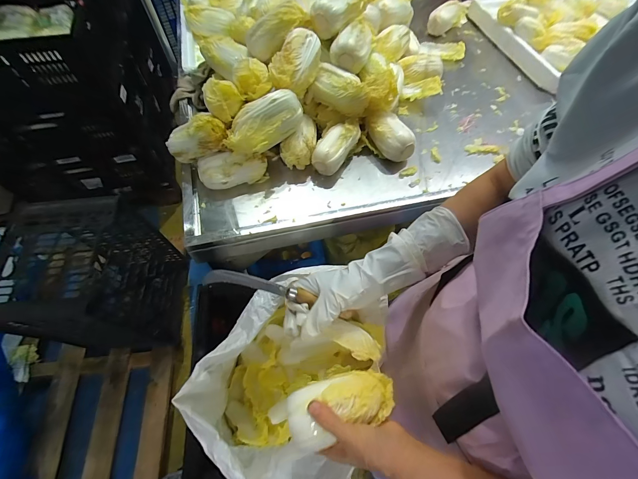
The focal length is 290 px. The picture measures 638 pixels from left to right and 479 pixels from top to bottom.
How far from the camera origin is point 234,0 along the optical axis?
2.762 ft

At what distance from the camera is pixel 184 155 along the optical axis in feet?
1.817

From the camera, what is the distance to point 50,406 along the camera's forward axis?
0.994 meters

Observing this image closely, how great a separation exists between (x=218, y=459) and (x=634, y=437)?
18.44 inches

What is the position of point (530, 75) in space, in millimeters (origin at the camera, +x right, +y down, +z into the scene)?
(598, -465, 822)

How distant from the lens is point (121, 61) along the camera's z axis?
1.102 metres

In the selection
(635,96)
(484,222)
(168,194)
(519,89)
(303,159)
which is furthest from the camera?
(168,194)

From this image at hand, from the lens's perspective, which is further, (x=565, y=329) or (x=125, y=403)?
(x=125, y=403)

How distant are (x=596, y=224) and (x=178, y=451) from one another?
1300mm

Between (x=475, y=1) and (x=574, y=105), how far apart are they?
1090mm

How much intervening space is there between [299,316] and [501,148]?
0.619 meters

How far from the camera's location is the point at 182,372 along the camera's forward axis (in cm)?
110.8

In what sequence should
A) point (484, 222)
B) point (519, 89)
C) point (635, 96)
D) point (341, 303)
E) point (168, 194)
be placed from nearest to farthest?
point (635, 96) < point (484, 222) < point (341, 303) < point (519, 89) < point (168, 194)

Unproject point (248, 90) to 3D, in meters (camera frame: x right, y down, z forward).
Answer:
(-0.129, -0.274, 0.535)

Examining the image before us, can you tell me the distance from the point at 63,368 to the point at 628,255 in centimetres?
145.9

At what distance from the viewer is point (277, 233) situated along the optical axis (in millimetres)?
537

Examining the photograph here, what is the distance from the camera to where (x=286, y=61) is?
0.540 m

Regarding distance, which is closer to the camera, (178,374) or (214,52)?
(214,52)

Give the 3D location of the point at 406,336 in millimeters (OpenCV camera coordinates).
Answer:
(132, 146, 436)

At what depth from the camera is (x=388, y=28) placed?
751 millimetres

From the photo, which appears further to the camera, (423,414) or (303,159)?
(303,159)

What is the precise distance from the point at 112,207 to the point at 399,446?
0.873 meters

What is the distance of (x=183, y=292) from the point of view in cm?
124.4
